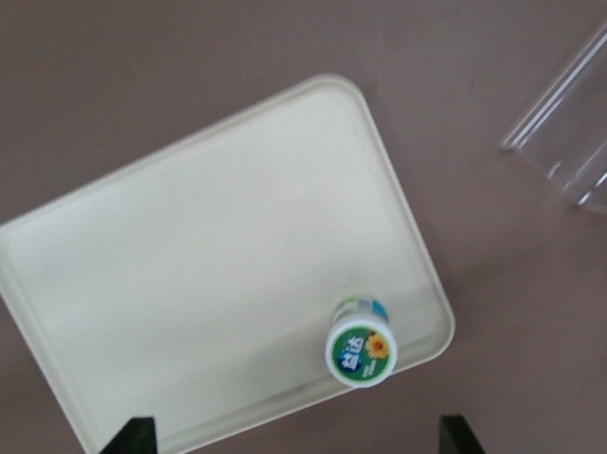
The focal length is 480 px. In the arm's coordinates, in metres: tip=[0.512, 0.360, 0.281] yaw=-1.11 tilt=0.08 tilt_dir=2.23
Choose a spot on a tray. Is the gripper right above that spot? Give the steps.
Tray: at (179, 280)
Going straight down, the gripper lands at: (348, 268)
Offset right in the image ~ -0.158 m
Offset up in the image ~ -0.010 m
Image right, in the arm's axes = (cos(yaw), sin(yaw)) = (cos(-1.11), sin(-1.11)) = (0.445, -0.896)
Image up, in the arm's axes = (-sin(yaw), cos(yaw)) = (0.896, 0.445)
Move = offset right * image right + offset up * image up = -0.158 * (0.445, -0.896) + (-0.010) * (0.896, 0.445) = (-0.079, 0.137) m
Goal = tip + move = (0.512, 0.360) + (-0.079, 0.137) = (0.433, 0.497) m
Distance to move = sqrt((-0.079)**2 + 0.137**2) = 0.158 m
Lined up (within 0.02 m)? 0.158 >= 0.02, so no
